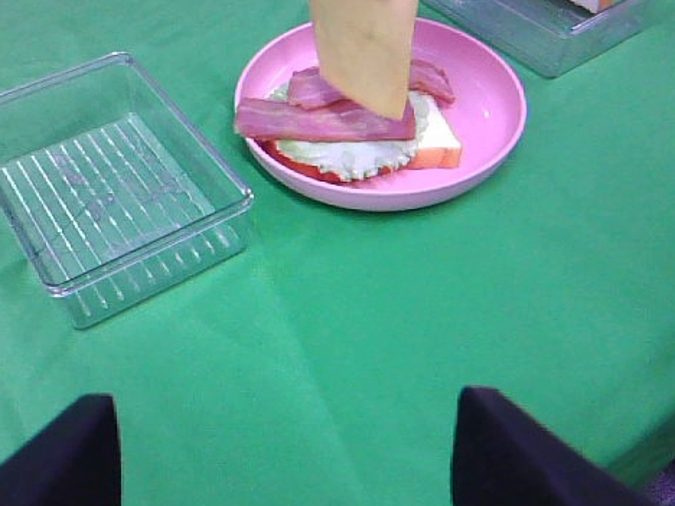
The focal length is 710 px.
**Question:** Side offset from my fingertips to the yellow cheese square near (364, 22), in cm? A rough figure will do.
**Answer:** Probably 5 centimeters right.

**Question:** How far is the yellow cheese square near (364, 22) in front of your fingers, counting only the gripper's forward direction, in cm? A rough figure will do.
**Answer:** 35 centimeters or so.

